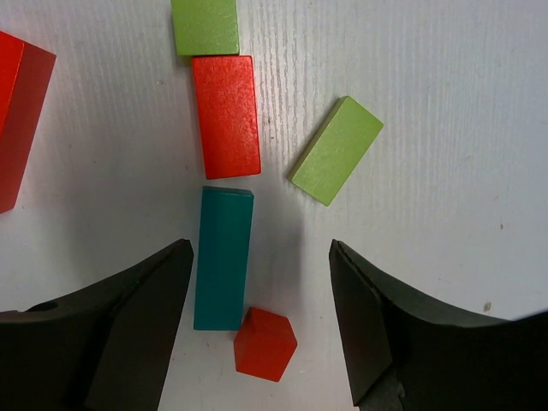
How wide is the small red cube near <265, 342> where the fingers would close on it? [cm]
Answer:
3.4 cm
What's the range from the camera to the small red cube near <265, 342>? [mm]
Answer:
172 mm
